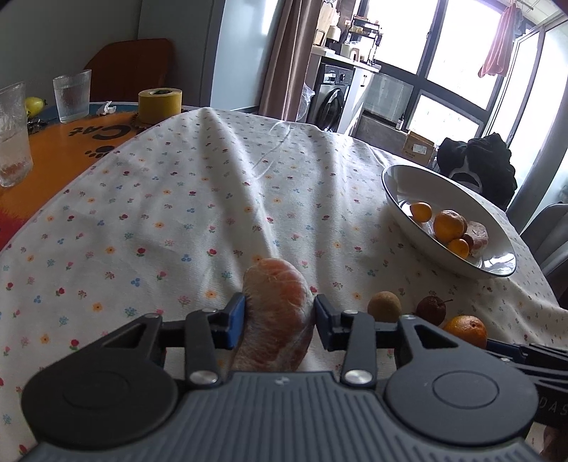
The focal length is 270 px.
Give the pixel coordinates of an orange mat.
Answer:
(60, 142)

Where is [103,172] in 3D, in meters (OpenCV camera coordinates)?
(-0.197, -0.072, 0.239)

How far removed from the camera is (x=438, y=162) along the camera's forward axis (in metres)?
1.045

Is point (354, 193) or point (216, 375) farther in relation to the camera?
point (354, 193)

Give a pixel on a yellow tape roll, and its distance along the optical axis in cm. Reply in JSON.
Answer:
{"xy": [160, 105], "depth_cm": 36.6}

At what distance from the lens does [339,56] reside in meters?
1.387

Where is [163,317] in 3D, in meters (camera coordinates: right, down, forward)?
(-0.073, 0.050, 0.148)

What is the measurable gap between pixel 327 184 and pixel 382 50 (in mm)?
2784

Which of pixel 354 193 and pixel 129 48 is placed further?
pixel 129 48

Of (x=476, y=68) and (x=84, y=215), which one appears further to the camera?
(x=476, y=68)

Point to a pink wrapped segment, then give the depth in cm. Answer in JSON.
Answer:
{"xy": [275, 313], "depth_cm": 12.2}

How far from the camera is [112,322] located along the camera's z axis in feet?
0.444

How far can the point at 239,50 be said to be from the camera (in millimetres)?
803

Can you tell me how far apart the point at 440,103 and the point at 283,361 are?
290.2 cm

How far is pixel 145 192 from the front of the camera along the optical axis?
0.764 ft

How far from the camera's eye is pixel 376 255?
0.231 m

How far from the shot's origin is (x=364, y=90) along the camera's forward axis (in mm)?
2178

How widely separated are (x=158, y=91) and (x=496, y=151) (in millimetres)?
1316

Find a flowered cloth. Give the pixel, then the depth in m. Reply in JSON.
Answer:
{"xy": [185, 199], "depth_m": 0.237}

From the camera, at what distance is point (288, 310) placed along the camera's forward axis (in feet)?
0.403

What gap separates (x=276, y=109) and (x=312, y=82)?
46.8 cm
